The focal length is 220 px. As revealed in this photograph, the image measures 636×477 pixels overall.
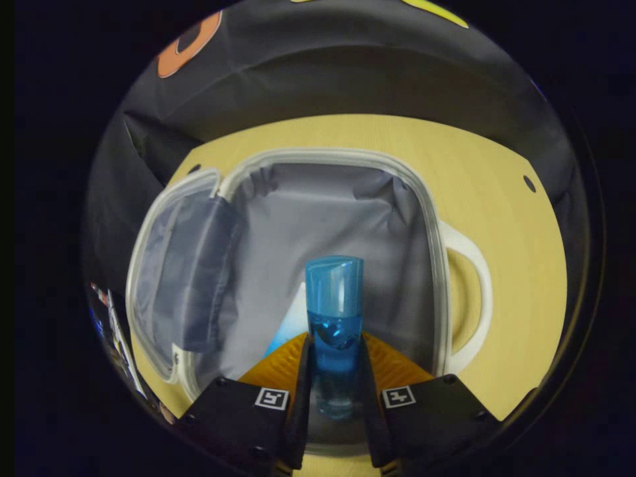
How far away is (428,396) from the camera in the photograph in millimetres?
54

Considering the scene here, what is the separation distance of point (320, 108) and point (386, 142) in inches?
8.60

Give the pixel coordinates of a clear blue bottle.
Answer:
(333, 292)

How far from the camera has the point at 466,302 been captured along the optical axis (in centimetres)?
19.6

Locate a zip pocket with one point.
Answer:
(186, 279)

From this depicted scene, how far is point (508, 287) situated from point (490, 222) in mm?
106

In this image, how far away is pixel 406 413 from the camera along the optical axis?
47 mm

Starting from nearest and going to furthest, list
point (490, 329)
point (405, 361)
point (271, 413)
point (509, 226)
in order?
point (271, 413) < point (405, 361) < point (490, 329) < point (509, 226)

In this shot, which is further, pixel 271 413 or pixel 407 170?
pixel 407 170

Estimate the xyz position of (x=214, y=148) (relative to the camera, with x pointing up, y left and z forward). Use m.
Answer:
(0.257, 0.254, 0.453)

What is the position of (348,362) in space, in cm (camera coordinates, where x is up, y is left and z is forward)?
(-8.6, -1.8, 11.2)

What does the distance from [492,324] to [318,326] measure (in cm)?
21.4

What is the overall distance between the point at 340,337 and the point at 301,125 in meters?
0.482

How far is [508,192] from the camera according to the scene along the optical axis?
249 mm

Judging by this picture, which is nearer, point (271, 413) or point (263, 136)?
point (271, 413)

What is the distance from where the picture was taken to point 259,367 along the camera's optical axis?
0.305ft

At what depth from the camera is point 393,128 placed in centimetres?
37.0

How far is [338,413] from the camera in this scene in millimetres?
100

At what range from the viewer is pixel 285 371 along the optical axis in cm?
9.0
